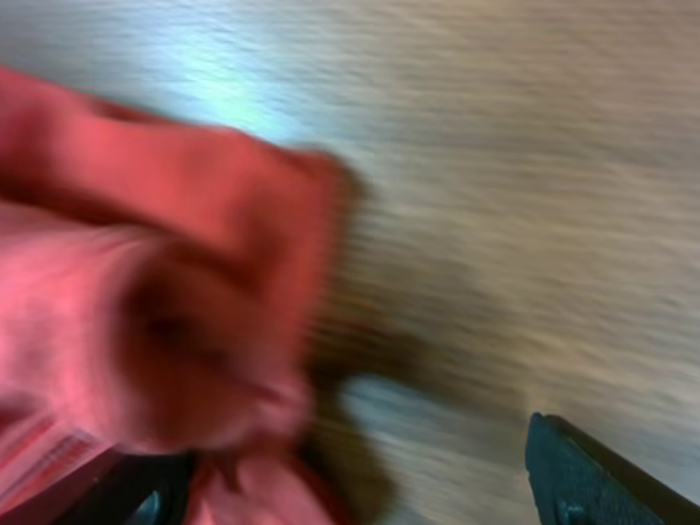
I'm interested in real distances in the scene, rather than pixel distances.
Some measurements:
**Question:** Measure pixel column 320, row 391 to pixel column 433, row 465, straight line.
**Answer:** Around 3.2 cm

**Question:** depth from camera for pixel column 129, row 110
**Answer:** Around 12.8 cm

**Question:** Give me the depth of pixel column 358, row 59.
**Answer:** Around 10.6 cm

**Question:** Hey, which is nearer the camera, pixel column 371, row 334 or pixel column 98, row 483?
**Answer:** Pixel column 98, row 483

